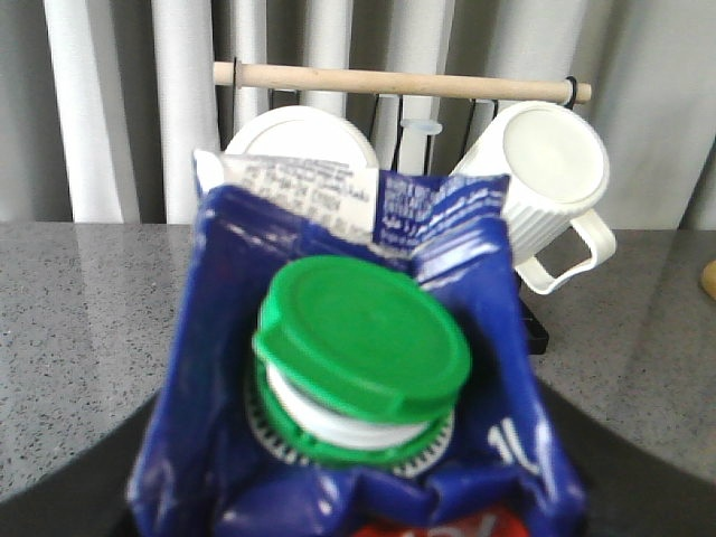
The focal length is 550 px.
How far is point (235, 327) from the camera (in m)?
0.085
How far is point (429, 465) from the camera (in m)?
0.078
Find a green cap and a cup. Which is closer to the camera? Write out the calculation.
Green cap: pixel (351, 330), depth ≈ 7.9 cm
Cup: pixel (538, 142), depth ≈ 31.5 cm
Comparison: 7.9 < 31.5
Answer: green cap
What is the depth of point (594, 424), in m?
0.081
